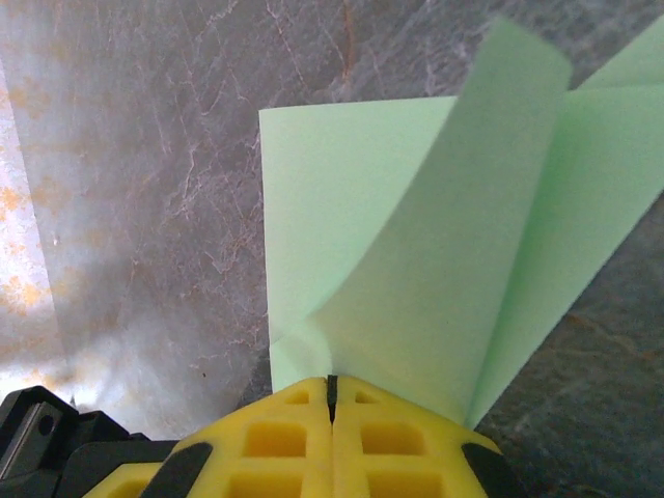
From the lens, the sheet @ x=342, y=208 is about 3.3 in away.
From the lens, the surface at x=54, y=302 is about 21.1 in away.
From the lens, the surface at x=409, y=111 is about 2.7 in away.
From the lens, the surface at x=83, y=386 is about 18.6 in away.
